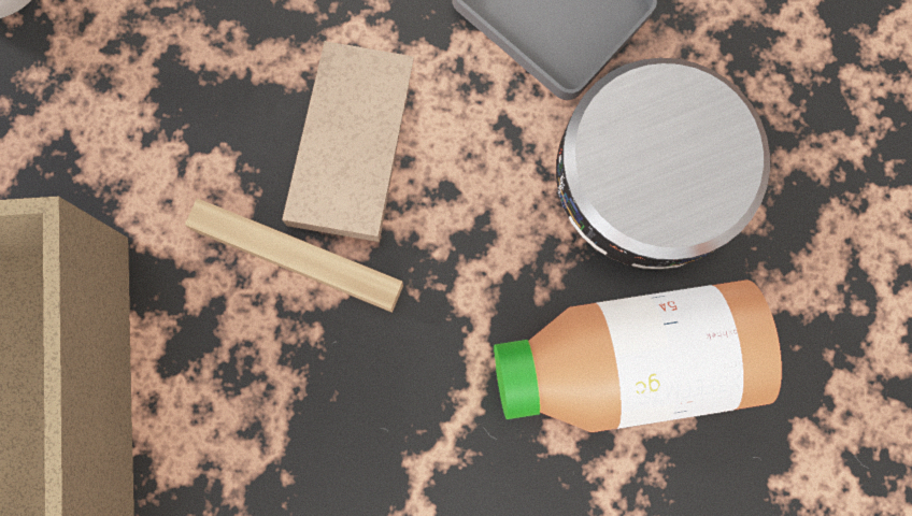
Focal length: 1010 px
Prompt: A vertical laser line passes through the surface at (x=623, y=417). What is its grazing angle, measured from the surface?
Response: 31 degrees

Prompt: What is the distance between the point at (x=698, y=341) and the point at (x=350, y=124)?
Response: 173 millimetres

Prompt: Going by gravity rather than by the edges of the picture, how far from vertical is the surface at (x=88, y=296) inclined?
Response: 0 degrees

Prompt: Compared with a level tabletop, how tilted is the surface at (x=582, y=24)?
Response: 0 degrees

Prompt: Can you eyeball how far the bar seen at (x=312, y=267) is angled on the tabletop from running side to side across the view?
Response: 22 degrees

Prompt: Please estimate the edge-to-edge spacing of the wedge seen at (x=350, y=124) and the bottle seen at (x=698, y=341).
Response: 67 millimetres

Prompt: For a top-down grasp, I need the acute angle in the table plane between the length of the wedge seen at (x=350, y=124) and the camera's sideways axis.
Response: 80 degrees

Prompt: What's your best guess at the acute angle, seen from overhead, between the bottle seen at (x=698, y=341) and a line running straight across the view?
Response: 9 degrees

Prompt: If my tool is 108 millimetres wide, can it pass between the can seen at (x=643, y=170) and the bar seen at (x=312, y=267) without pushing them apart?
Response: no

